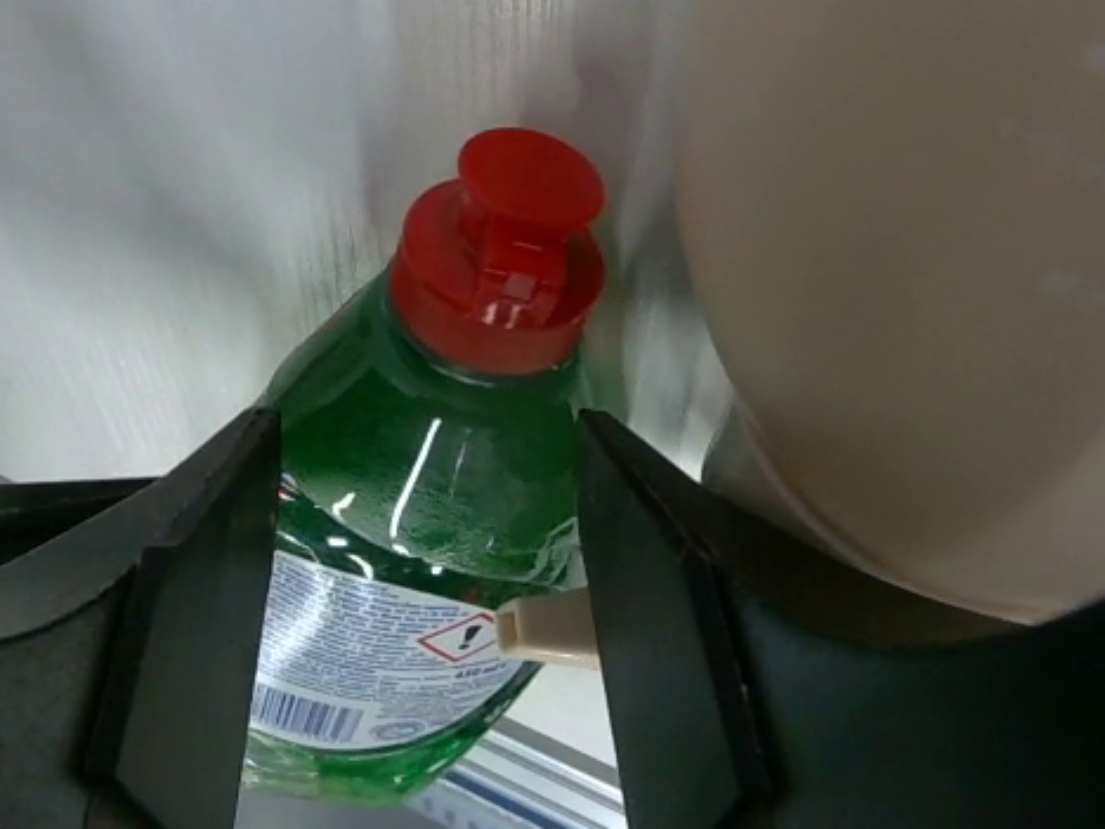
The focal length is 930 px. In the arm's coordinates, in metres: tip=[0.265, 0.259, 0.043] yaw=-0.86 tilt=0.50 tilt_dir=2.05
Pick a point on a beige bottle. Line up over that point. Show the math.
Beige bottle: pixel (933, 159)
Going straight down, the gripper lands at: (425, 430)
Error right in the picture: about 0.052 m
Error up in the picture: about 0.078 m
Picture right, in the arm's axes = (cos(yaw), sin(yaw)) = (cos(-0.86), sin(-0.86)) = (0.652, -0.758)
Picture up, in the arm's axes = (-sin(yaw), cos(yaw)) = (0.758, 0.652)
Move = error right * picture right + error up * picture up = 0.052 * (0.652, -0.758) + 0.078 * (0.758, 0.652) = (0.093, 0.011) m
Target = tip + move = (0.265, 0.259) + (0.093, 0.011) = (0.358, 0.270) m
Distance to move = sqrt(0.093^2 + 0.011^2) = 0.094 m
Lined up before the move (within 0.02 m)? 0.094 >= 0.02, so no
